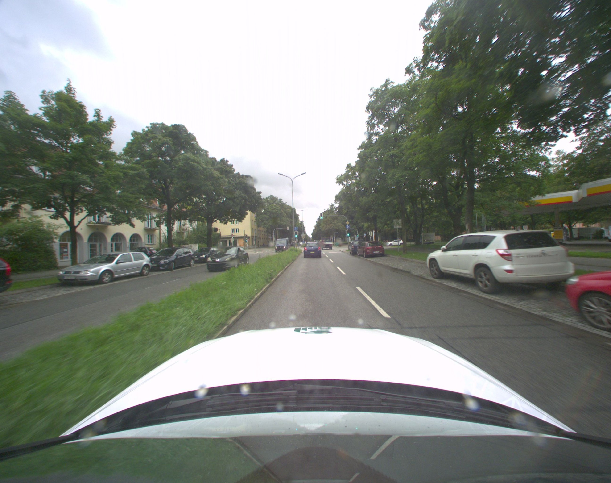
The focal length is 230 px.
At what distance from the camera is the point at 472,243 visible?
691 centimetres

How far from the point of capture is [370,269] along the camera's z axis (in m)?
12.2

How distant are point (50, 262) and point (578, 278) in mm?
27462

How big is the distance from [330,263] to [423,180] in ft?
24.7

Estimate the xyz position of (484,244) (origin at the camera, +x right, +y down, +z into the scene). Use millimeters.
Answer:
(4920, 131, 6456)

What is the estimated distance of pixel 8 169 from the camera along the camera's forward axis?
32.1 feet

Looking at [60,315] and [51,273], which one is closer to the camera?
[60,315]

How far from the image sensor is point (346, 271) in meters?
11.5

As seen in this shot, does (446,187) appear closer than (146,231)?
Yes

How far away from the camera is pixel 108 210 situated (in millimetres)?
12674

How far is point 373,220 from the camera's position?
88.0 ft

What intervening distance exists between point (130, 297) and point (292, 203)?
83.1 ft

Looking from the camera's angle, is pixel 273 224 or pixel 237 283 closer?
pixel 237 283

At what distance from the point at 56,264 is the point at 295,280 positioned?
809 inches

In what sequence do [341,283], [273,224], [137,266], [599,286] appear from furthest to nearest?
1. [273,224]
2. [137,266]
3. [341,283]
4. [599,286]

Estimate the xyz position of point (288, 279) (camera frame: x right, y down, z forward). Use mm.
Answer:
(-863, 1566, 9333)

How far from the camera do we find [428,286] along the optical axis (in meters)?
7.43

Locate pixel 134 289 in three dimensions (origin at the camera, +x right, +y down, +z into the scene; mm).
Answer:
(-6674, 1865, 8695)

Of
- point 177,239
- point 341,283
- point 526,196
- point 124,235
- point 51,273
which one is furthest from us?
point 177,239

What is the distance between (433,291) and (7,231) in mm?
24026

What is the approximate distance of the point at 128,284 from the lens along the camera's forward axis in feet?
33.8

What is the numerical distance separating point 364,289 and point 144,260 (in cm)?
1294

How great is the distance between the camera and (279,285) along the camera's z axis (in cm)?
813
